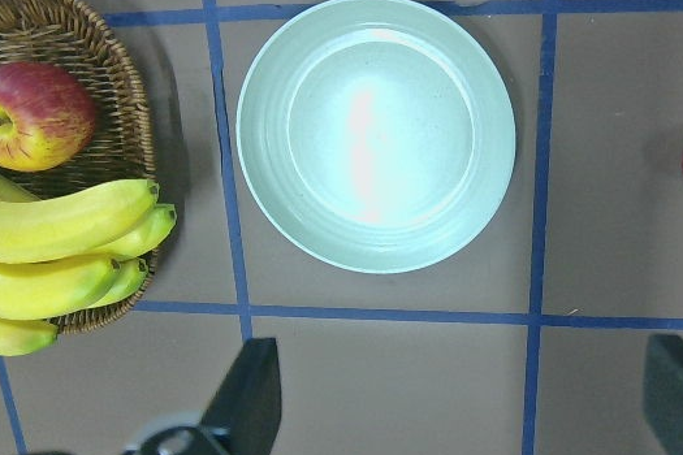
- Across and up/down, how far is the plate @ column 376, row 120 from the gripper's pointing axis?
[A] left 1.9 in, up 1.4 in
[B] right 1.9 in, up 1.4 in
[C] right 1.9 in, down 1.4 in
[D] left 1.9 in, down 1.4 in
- [A]
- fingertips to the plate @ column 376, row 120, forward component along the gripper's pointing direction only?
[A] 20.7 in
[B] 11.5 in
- [B]
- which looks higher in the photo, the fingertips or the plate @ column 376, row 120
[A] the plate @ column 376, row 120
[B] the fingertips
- [A]
